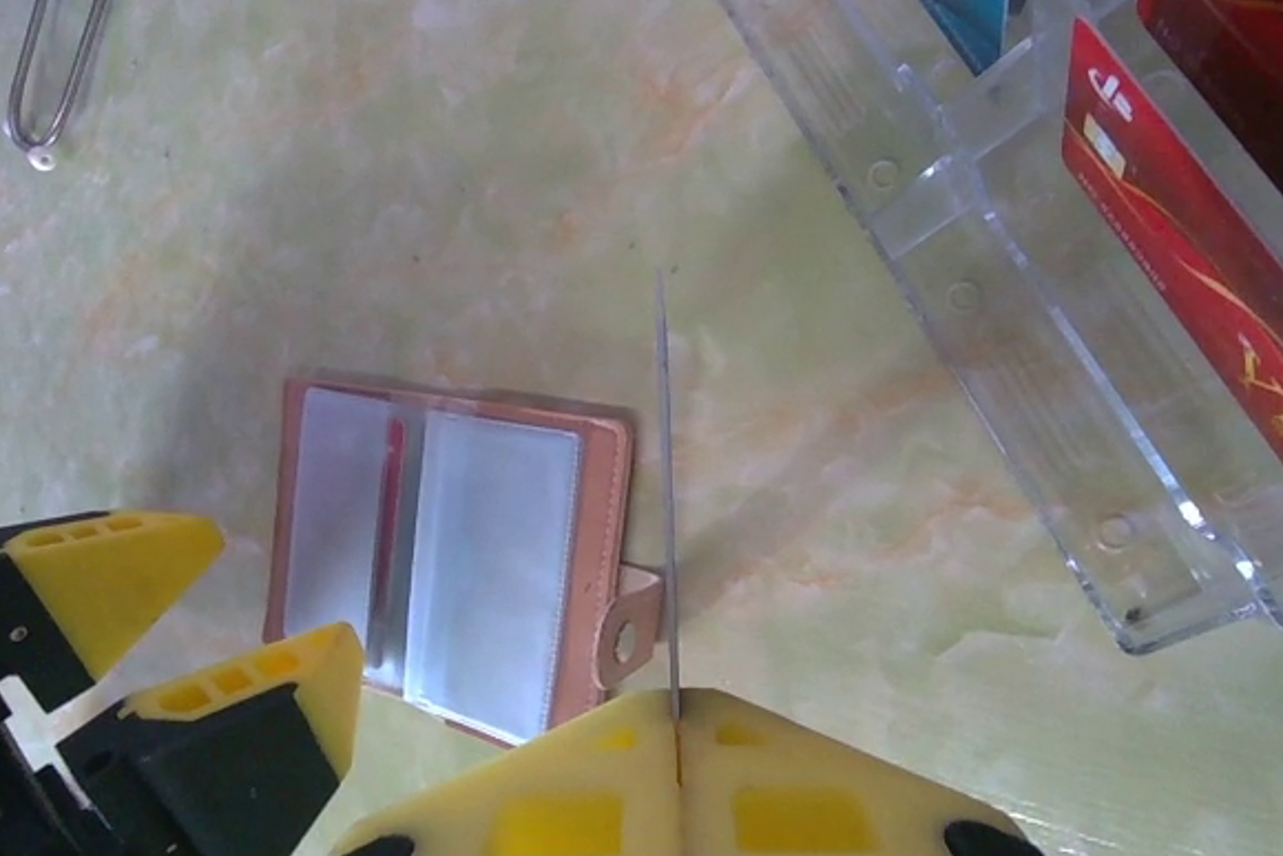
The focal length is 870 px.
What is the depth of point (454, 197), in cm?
29.4
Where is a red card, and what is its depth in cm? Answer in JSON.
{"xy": [1253, 321], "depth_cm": 12.5}
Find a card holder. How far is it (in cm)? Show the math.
Location: (450, 525)
Endpoints: (450, 721), (483, 393)
Size in the image = √((483 - 450)² + (721 - 393)²) = 330 px
Real size ≈ 10.7 cm
Distance = focal length × real size / size in the image = 870 × 10.7 / 330 = 28.2 cm
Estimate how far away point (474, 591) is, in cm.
27.3
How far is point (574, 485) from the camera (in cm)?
25.5
